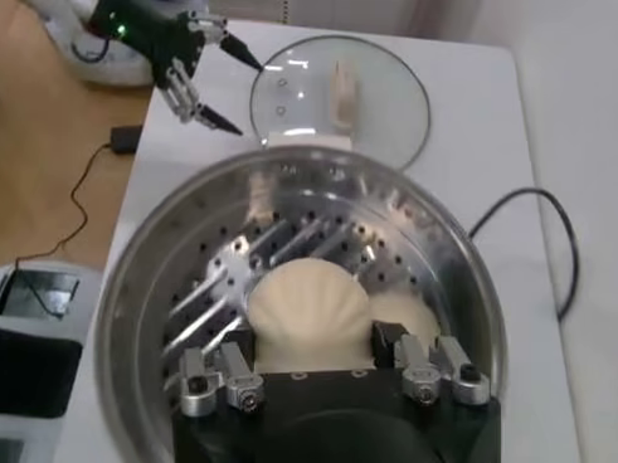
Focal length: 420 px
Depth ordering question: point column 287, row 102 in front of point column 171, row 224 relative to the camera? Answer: No.
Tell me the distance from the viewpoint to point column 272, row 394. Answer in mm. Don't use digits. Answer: One hundred forty-eight millimetres.
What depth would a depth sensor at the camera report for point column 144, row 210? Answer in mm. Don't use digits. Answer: Five hundred sixty-six millimetres.
